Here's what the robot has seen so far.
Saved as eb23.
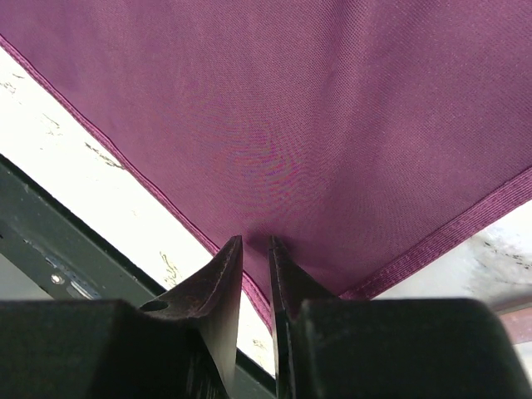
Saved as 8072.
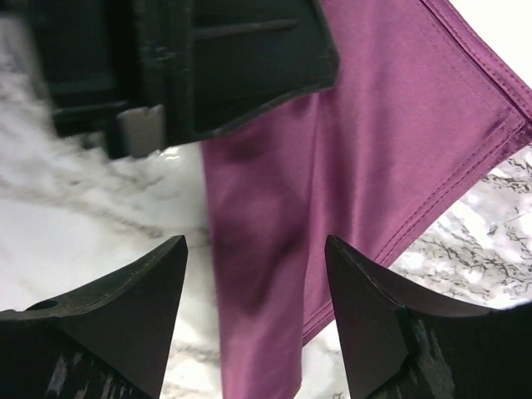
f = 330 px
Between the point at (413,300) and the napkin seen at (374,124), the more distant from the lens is the napkin seen at (374,124).
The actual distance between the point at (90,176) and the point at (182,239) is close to 5.8 centimeters.
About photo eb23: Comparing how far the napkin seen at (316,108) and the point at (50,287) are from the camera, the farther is the point at (50,287).
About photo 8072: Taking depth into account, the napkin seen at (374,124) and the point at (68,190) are 15.3 centimeters apart.
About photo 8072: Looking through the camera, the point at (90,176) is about 15.8 centimeters away.
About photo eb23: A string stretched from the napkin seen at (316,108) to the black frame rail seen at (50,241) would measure 24.6 centimeters.
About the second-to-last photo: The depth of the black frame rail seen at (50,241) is 25.6 centimeters.
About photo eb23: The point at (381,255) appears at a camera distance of 13.0 centimeters.
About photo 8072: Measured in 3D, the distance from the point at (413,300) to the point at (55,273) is 18.2 centimeters.
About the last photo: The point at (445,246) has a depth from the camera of 18.4 centimeters.
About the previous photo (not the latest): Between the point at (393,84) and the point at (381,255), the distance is 6.5 centimeters.
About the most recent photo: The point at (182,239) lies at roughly 14.7 centimeters from the camera.
